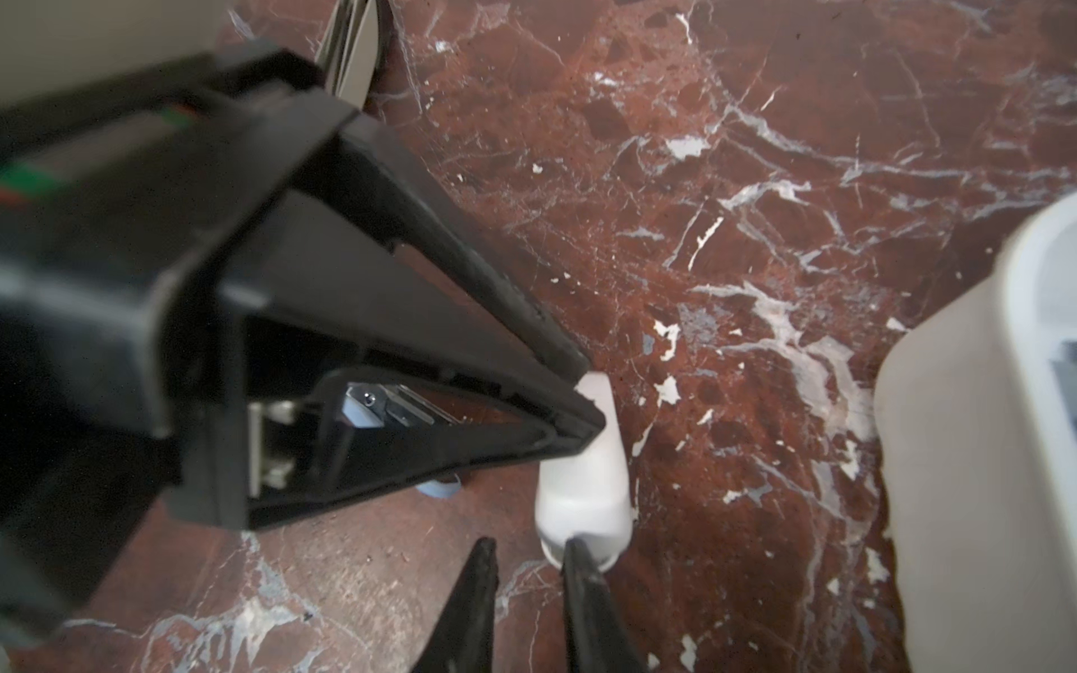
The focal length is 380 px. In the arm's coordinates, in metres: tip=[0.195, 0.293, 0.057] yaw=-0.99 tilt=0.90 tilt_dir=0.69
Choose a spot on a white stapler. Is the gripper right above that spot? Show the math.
White stapler: at (582, 484)
Where the gripper would land: (539, 545)
Offset right in the image: about 0.016 m
Offset up in the image: about 0.016 m
Image right, in the arm's axes = (cos(yaw), sin(yaw)) = (cos(-0.99), sin(-0.99)) = (0.549, -0.836)
Image up, in the arm's axes = (-sin(yaw), cos(yaw)) = (0.836, 0.549)
Move = offset right * image right + offset up * image up = 0.016 * (0.549, -0.836) + 0.016 * (0.836, 0.549) = (0.022, -0.005) m
Goal = tip + move = (0.195, 0.293) + (0.022, -0.005) = (0.217, 0.288) m
Length of the move = sqrt(0.022^2 + (-0.005)^2) = 0.023 m
Lined up (within 0.02 m)? 0.023 >= 0.02, so no
